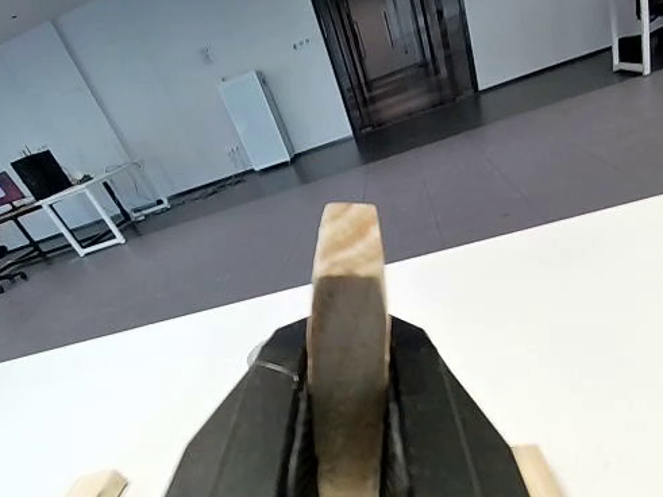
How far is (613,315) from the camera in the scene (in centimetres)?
30.3

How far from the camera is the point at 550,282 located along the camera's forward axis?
0.371 meters

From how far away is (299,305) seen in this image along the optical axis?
0.492 m

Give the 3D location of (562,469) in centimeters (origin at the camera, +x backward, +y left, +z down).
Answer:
(-21.1, -12.9, 12.3)

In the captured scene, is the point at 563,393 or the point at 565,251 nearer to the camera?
the point at 563,393

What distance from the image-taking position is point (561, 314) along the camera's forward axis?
326mm

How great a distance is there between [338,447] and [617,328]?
0.306 meters

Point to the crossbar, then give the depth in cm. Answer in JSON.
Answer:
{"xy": [351, 257], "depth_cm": 6.9}

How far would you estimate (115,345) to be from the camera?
1.895 ft

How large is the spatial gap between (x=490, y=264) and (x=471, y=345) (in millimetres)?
134

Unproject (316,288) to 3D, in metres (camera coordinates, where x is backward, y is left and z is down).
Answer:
(-0.065, 0.002, 0.006)

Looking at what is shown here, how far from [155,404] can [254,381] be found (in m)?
0.403

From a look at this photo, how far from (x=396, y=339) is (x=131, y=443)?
0.385 meters

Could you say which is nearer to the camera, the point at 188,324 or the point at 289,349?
the point at 289,349

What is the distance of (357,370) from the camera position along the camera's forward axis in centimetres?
6.7

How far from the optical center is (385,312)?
0.066 metres

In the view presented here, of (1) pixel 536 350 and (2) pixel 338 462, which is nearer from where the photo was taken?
(2) pixel 338 462

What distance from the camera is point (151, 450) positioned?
349 mm
